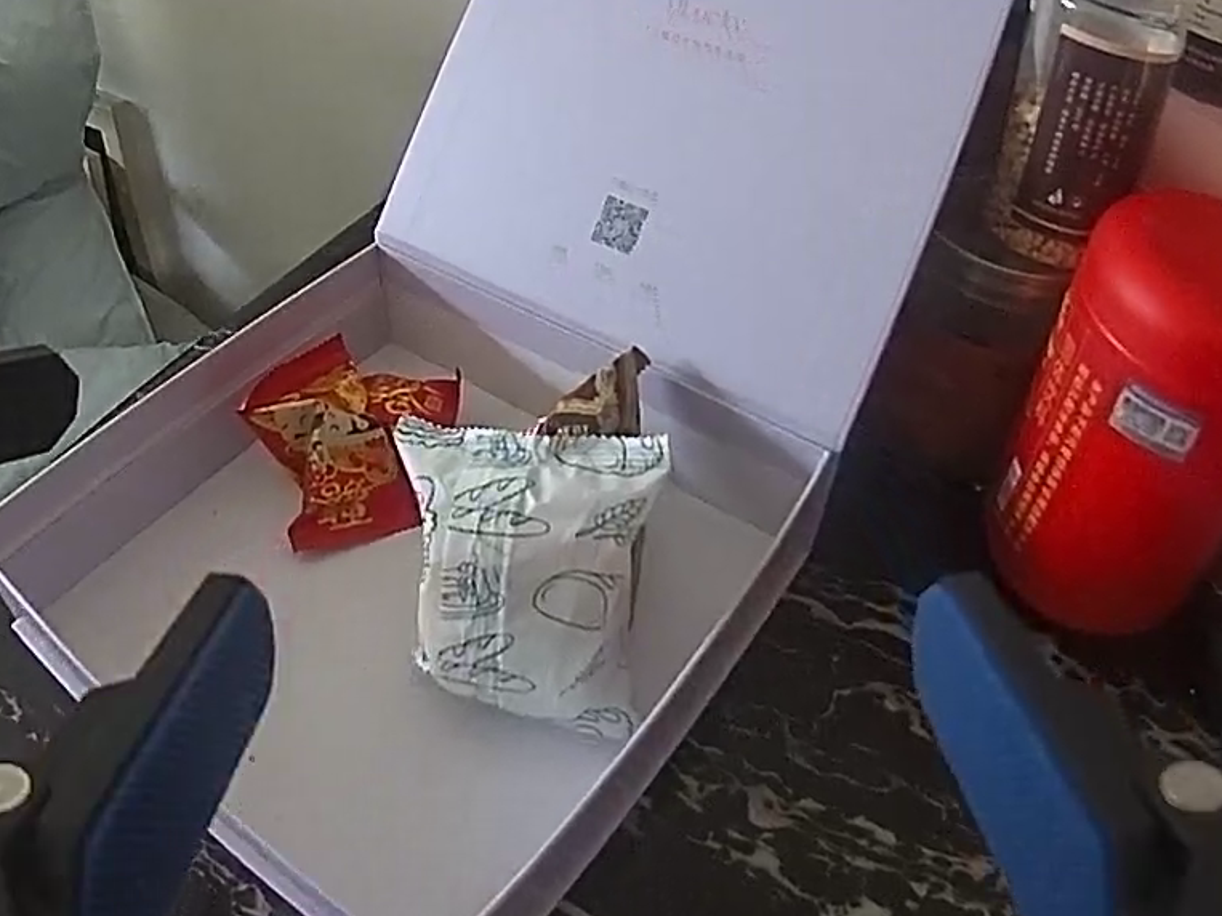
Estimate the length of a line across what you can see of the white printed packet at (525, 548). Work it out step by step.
Physical size ≈ 8.7 cm
Edge pixels: (514, 711), (534, 433)
Apparent size = √((534 - 514)² + (711 - 433)²) = 279 px
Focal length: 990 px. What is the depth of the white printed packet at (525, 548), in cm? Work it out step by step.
Distance from the camera = focal length × physical size / apparent size = 990 × 8.7 / 279 = 30.9 cm
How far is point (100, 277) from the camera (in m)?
0.844
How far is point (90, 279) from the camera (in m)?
0.837
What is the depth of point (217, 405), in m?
0.380
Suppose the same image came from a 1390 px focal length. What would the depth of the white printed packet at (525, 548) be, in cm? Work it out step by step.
Distance from the camera = focal length × physical size / apparent size = 1390 × 8.7 / 279 = 43.3 cm
